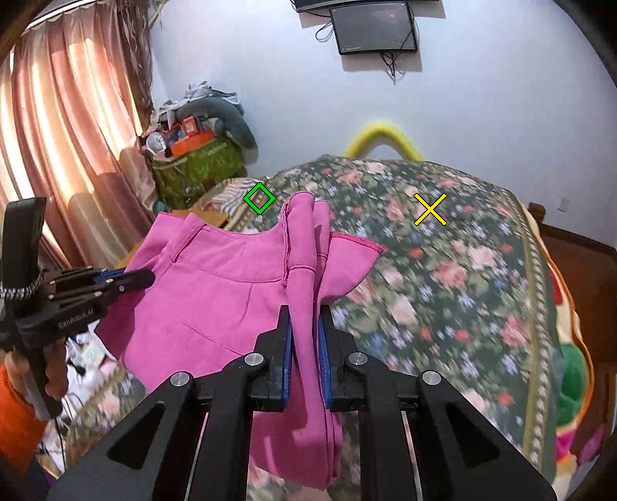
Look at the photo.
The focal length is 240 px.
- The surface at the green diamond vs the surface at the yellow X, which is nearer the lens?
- Comparing how far the surface at the green diamond and the surface at the yellow X are from the camera, the nearer is the surface at the yellow X.
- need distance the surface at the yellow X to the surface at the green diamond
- The real-world distance between the surface at the yellow X and the surface at the green diamond is approximately 457 mm.
